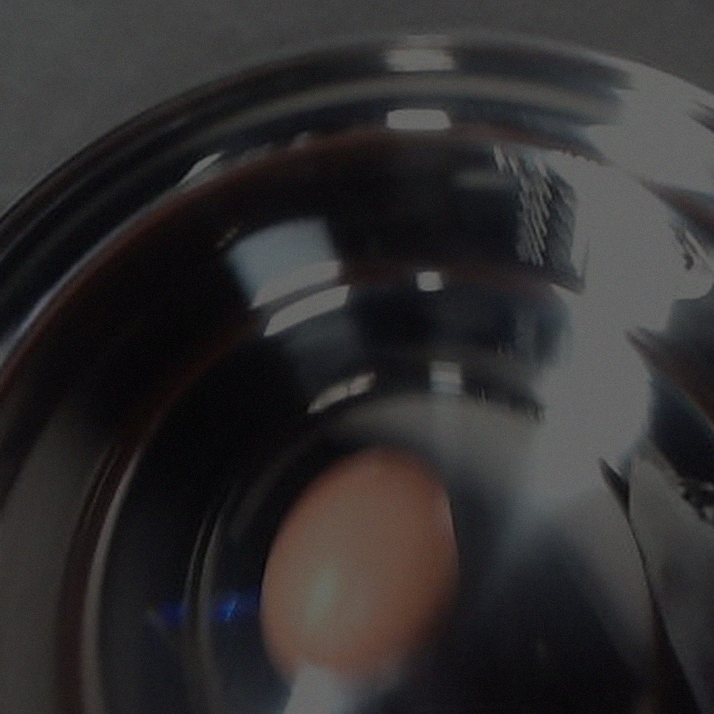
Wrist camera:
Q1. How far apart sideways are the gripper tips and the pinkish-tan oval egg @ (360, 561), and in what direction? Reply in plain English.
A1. Lining my fingers up with the pinkish-tan oval egg @ (360, 561) takes a sideways move of 0.9cm to the right.

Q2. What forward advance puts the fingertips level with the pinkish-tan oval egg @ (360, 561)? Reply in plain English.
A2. The axial distance from the jaws to the pinkish-tan oval egg @ (360, 561) is 7.2cm.

